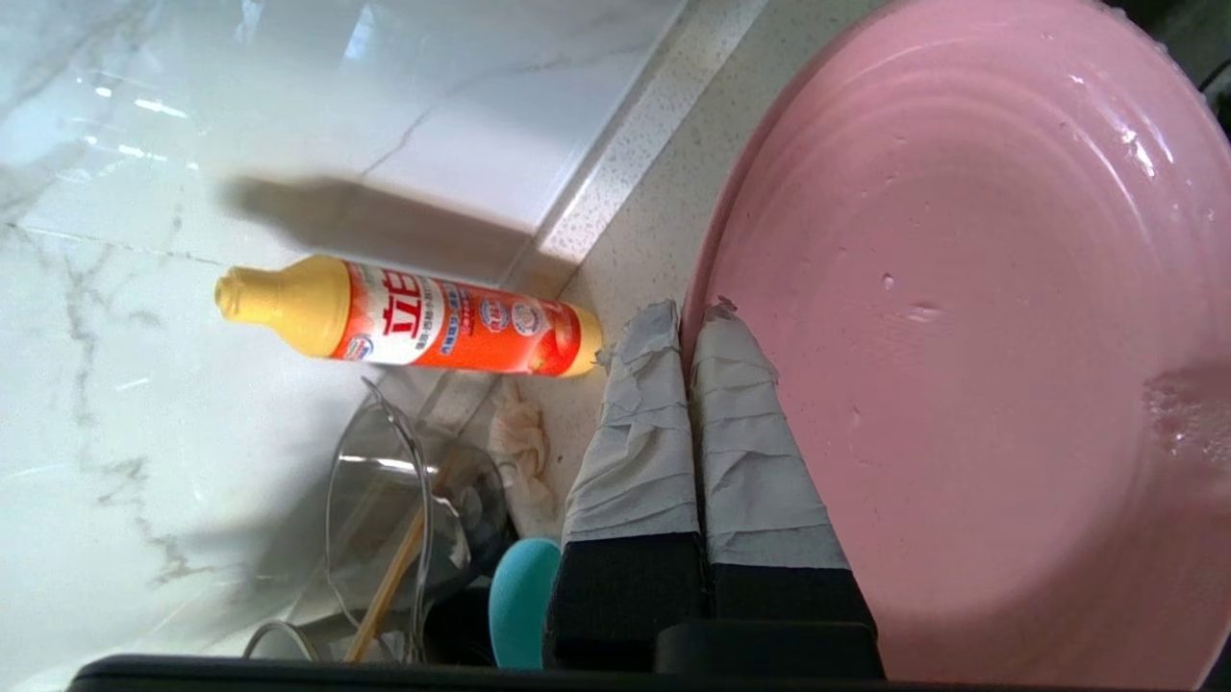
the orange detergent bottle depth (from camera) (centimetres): 35.9
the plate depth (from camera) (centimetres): 18.1
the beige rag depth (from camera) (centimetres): 49.5
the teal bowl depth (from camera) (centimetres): 44.3
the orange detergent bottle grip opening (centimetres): 5.5
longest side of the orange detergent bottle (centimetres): 23.8
